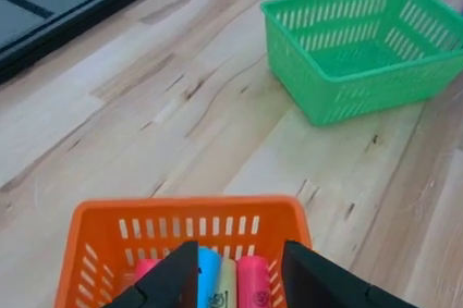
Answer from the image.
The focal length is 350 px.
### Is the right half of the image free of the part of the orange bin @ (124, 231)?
Yes

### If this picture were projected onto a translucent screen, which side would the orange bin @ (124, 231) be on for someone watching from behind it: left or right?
Right

